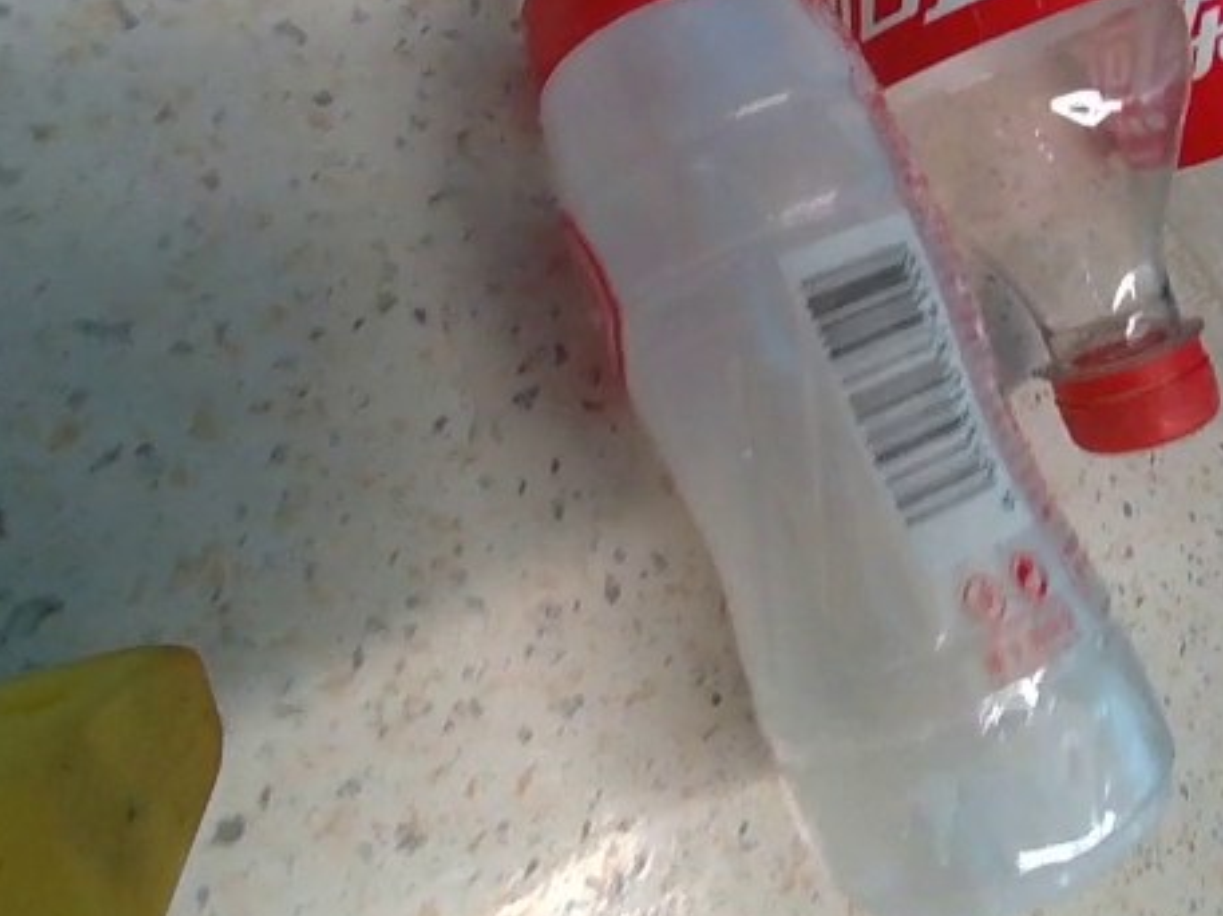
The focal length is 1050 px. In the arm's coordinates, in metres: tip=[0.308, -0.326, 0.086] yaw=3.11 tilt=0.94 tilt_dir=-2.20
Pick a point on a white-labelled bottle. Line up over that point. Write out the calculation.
White-labelled bottle: at (956, 705)
Where the gripper would land: (425, 667)
Gap right in the picture: about 0.049 m
Gap up in the picture: about -0.003 m
Picture right, in the arm's axes = (cos(yaw), sin(yaw)) = (cos(3.11), sin(3.11)) = (-1.000, 0.032)
Picture up, in the arm's axes = (-sin(yaw), cos(yaw)) = (-0.032, -1.000)
Move = gap right * picture right + gap up * picture up = 0.049 * (-1.000, 0.032) + (-0.003) * (-0.032, -1.000) = (-0.049, 0.005) m
Goal = tip + move = (0.308, -0.326) + (-0.049, 0.005) = (0.259, -0.321) m
Length of the move = sqrt((-0.049)^2 + 0.005^2) = 0.049 m
Already lined up (within 0.02 m)? 0.049 >= 0.02, so no
